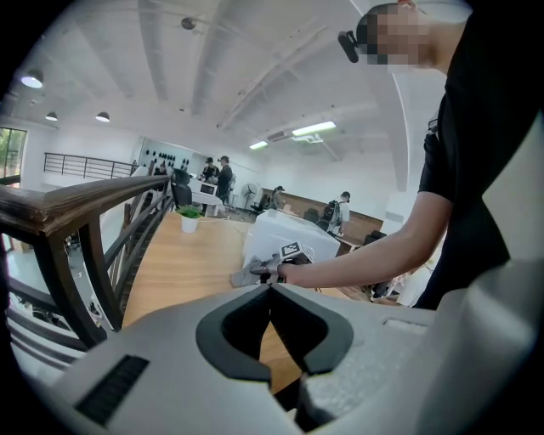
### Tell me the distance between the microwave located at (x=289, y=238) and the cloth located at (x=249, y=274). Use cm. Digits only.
17.9

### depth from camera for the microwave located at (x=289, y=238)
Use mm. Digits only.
424

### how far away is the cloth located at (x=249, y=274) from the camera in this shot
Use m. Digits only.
0.402

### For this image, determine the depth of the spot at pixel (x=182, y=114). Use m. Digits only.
3.838

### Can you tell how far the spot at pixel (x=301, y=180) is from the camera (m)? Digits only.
4.513

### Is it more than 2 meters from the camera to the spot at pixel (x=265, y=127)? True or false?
true

